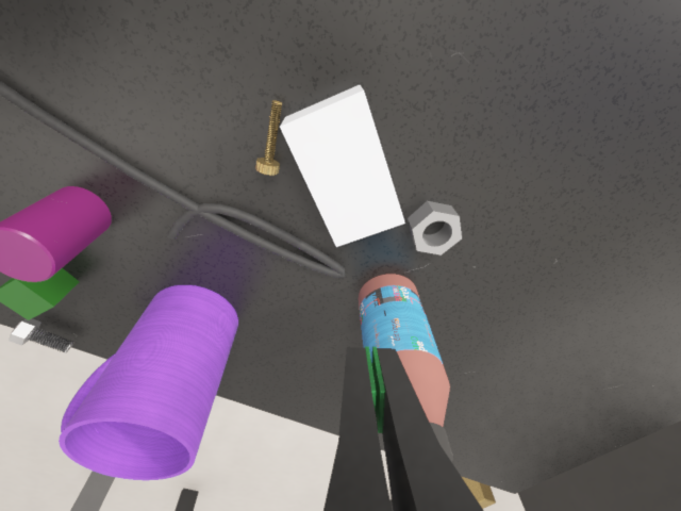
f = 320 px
Question: Which is nearer to us in this shot, the nut at x=438, y=237 or pixel x=384, y=146?
Answer: pixel x=384, y=146

Question: Which is nearer to us in this shot, the block at x=344, y=165 or pixel x=292, y=195?
Answer: block at x=344, y=165

Question: Which is nearer to us in this shot, pixel x=184, y=276 or the bolt at x=271, y=139?
Answer: bolt at x=271, y=139

Question: Which is nearer to us in this shot, pixel x=438, y=322 or the bottle at x=412, y=339?
Answer: bottle at x=412, y=339

Question: Is pixel x=467, y=126 at less than 93 millimetres from the camera?
Answer: No.

Question: please estimate depth for the mug at x=153, y=390
[mm] Just the number.
Answer: 188

